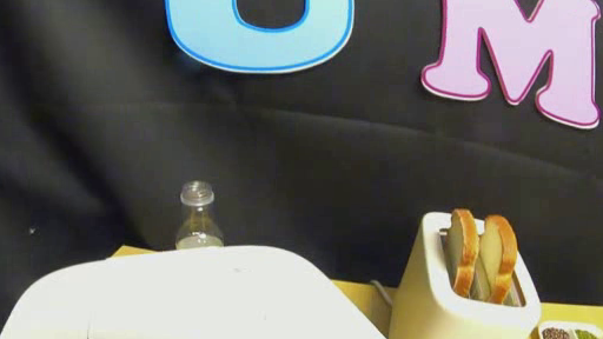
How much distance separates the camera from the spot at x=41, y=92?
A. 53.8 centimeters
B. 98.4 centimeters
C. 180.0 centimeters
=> A.
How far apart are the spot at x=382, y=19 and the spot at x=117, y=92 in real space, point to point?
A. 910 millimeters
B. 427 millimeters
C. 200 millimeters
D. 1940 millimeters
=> B.
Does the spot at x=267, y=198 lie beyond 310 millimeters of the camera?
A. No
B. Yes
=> B.
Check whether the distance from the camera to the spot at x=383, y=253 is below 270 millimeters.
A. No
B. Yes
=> A.
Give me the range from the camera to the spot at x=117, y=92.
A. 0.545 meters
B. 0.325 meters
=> A.
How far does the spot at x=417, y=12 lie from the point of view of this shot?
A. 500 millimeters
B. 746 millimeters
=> A.
